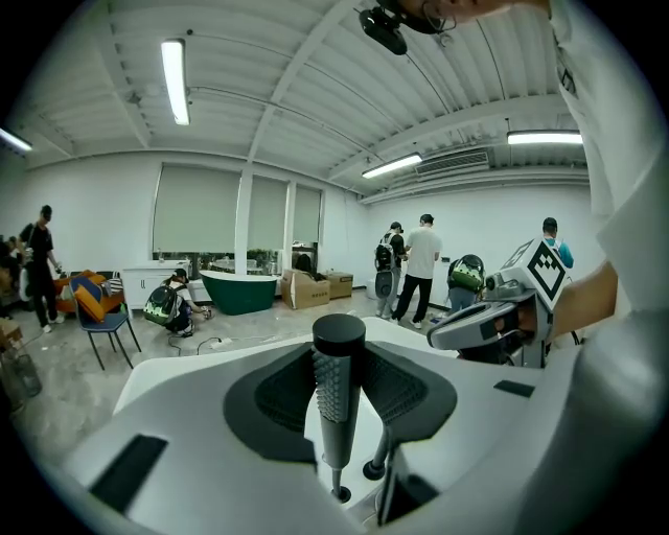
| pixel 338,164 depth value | 293.7 cm |
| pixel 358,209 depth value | 428.2 cm |
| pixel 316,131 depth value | 192.3 cm |
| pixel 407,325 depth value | 215.9 cm |
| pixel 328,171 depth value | 323.6 cm |
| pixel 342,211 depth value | 395.8 cm |
